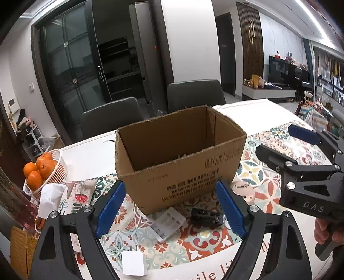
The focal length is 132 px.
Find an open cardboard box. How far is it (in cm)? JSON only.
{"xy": [183, 172], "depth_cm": 20.6}
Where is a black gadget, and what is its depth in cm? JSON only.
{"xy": [206, 216], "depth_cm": 20.9}
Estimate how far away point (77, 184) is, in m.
0.286
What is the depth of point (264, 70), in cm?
207.1
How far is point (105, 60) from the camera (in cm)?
239.9
